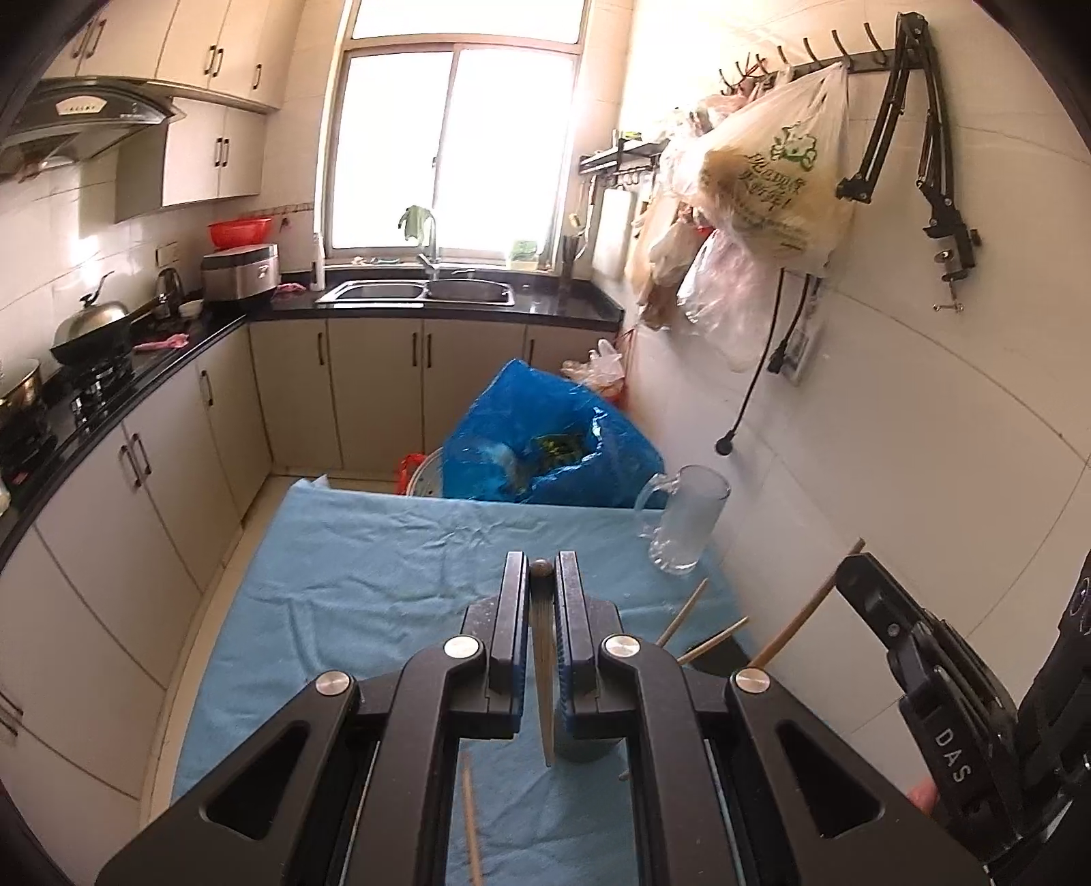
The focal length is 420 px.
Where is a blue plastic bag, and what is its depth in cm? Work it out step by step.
Location: (539, 438)
Edge pixels: (457, 427), (645, 438)
Size in the image = sqrt((645 - 457)**2 + (438 - 427)**2) = 188 px
Actual size ~ 40.2 cm
Distance from the camera = focal length * actual size / size in the image = 420 * 40.2 / 188 = 89.8 cm
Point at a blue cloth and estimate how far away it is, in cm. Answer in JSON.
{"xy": [354, 583], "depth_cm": 49.8}
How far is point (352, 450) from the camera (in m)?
1.647
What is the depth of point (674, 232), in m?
0.826
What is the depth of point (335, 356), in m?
1.407
